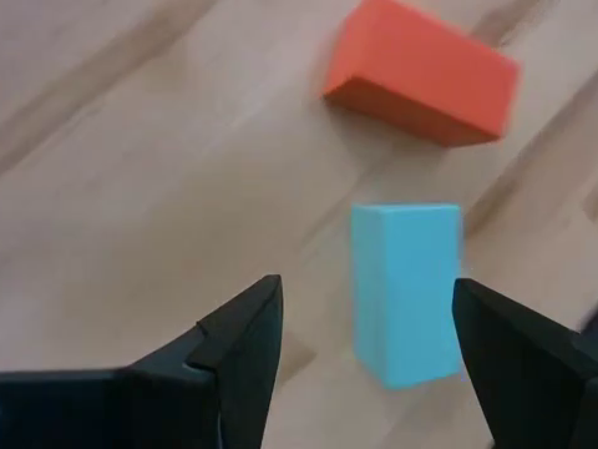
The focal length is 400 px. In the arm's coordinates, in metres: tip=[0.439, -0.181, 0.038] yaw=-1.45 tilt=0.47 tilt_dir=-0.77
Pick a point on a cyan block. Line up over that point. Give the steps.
Cyan block: at (408, 289)
Spot straight below the gripper: (322, 270)
Gap right in the picture: about 0.020 m
Gap up in the picture: about -0.003 m
Picture right, in the arm's axes = (cos(yaw), sin(yaw)) = (cos(-1.45), sin(-1.45)) = (0.121, -0.993)
Picture up, in the arm's axes = (-sin(yaw), cos(yaw)) = (0.993, 0.121)
Move = gap right * picture right + gap up * picture up = 0.020 * (0.121, -0.993) + (-0.003) * (0.993, 0.121) = (-0.001, -0.020) m
Goal = tip + move = (0.439, -0.181) + (-0.001, -0.020) = (0.438, -0.201) m
Length of the move = sqrt((-0.001)^2 + (-0.020)^2) = 0.02002 m
Lined up before moving (within 0.02 m)? 0.02002 >= 0.02, so no
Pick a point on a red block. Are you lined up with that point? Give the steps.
Red block: at (421, 70)
Spot straight below the gripper: (322, 270)
Gap right in the picture: about 0.023 m
Gap up in the picture: about 0.069 m
Picture right, in the arm's axes = (cos(yaw), sin(yaw)) = (cos(-1.45), sin(-1.45)) = (0.121, -0.993)
Picture up, in the arm's axes = (-sin(yaw), cos(yaw)) = (0.993, 0.121)
Move = gap right * picture right + gap up * picture up = 0.023 * (0.121, -0.993) + 0.069 * (0.993, 0.121) = (0.071, -0.014) m
Goal = tip + move = (0.439, -0.181) + (0.071, -0.014) = (0.510, -0.195) m
Length of the move = sqrt(0.071^2 + (-0.014)^2) = 0.072 m
Lined up (within 0.02 m)? 0.072 >= 0.02, so no
